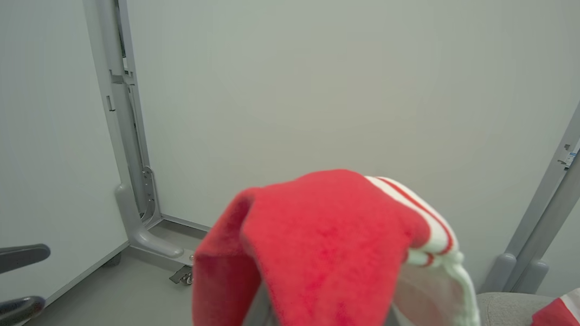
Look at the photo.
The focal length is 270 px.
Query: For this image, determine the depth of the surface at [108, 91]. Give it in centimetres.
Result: 60 cm.
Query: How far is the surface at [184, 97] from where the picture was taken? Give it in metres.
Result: 0.67 m.
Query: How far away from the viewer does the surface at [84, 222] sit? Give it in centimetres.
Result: 61 cm.
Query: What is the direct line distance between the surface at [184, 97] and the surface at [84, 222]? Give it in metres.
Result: 0.36 m.
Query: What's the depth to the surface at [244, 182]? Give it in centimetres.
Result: 71 cm.
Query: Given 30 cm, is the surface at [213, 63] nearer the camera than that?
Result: No.
